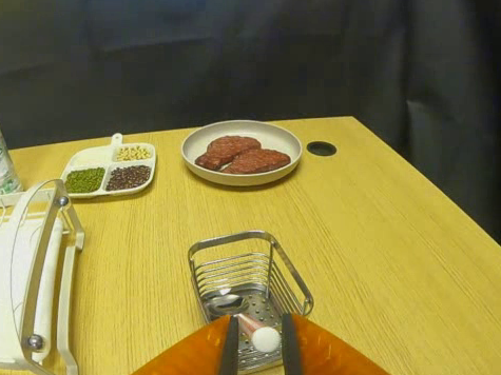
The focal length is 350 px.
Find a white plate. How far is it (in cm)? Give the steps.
Pixel: (277, 138)
Endpoints: (181, 153), (301, 153)
Size in pixels = 301 − 181 = 120 px
True size ≈ 20.4 cm
Distance from the camera = focal length × true size ÷ size in pixels = 350 × 20.4 ÷ 120 = 59.5 cm
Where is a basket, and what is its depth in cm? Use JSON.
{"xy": [244, 275], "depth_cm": 31.6}
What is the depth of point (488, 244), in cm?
37.7
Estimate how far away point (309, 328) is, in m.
0.130
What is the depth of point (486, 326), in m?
0.266
